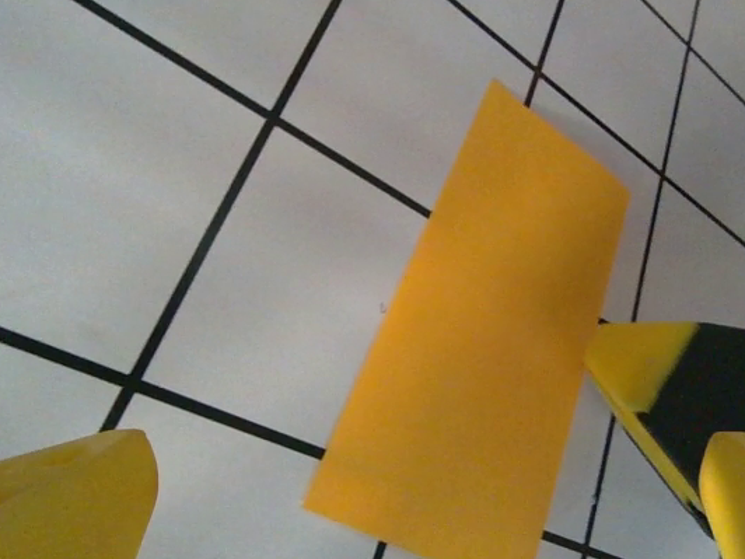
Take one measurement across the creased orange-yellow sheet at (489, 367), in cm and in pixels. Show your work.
Actual size ≈ 19.8 cm
Edge pixels: (412, 551), (581, 151)
Apparent size = √((581 − 412)² + (551 − 151)²) = 434 px
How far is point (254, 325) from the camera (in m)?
0.185
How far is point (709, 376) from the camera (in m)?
0.164
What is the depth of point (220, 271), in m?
0.182
